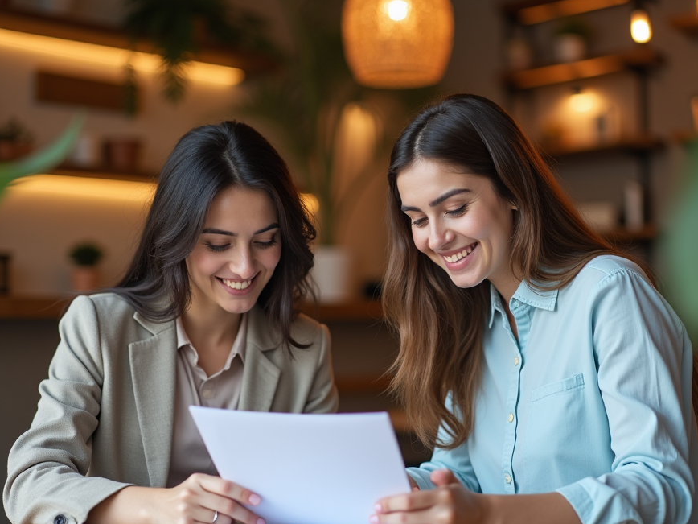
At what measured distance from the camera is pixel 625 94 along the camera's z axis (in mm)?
5524

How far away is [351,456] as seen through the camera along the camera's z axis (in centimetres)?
110

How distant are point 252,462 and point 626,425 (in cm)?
53

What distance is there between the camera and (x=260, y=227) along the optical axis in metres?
1.75

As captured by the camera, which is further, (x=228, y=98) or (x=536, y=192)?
(x=228, y=98)

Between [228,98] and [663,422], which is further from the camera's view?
[228,98]

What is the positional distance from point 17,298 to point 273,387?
2158 mm

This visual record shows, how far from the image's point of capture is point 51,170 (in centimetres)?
408

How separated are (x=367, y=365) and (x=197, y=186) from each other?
12.8 feet

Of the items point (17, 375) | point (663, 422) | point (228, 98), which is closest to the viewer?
point (663, 422)

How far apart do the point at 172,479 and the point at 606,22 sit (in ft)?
15.5

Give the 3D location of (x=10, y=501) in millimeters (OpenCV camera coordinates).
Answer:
(-547, 386, 1432)

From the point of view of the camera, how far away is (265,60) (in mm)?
4937

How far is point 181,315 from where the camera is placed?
1845 millimetres

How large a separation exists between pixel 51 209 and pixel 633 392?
3.57 metres

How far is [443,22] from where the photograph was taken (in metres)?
4.18

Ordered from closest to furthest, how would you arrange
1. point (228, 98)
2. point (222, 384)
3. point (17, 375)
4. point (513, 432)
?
point (513, 432) → point (222, 384) → point (17, 375) → point (228, 98)

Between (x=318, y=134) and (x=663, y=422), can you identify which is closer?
(x=663, y=422)

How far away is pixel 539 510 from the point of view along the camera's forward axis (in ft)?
3.76

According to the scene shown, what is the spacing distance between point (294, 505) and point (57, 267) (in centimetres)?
335

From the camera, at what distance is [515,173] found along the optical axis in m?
1.55

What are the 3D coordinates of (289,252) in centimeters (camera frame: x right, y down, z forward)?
(-13, -2, 188)

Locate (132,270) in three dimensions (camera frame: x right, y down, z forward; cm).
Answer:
(-46, 2, 188)
